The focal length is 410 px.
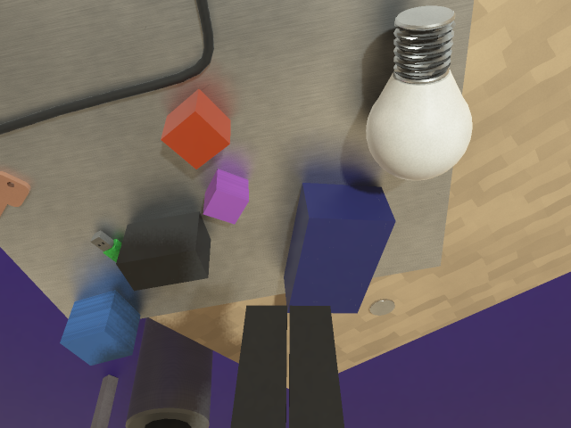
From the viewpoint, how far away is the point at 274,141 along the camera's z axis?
0.806 ft

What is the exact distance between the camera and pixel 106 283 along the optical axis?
0.317 m

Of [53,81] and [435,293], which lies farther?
[435,293]

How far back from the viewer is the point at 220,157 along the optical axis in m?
0.250

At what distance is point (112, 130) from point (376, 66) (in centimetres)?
14.9

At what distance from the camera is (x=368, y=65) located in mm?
219

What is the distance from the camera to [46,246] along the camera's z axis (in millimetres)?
287

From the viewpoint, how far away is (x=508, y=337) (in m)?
1.646

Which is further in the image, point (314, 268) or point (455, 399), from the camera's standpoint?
point (455, 399)

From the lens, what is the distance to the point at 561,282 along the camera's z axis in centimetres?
142.2

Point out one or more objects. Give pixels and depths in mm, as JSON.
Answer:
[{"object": "key", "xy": [12, 191], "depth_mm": 250}, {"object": "cube", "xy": [226, 196], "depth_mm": 244}, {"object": "bulb", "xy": [420, 101], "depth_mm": 189}, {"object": "block", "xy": [196, 129], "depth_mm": 208}]

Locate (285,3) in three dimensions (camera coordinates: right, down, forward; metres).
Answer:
(0.000, -0.100, 0.196)

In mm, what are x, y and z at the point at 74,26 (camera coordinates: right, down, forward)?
(-99, -88, 195)

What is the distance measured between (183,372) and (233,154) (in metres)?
0.312

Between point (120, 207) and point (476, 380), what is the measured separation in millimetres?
2034

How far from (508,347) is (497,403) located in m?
0.578

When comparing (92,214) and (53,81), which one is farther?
(92,214)

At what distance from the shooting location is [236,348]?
1.305 ft
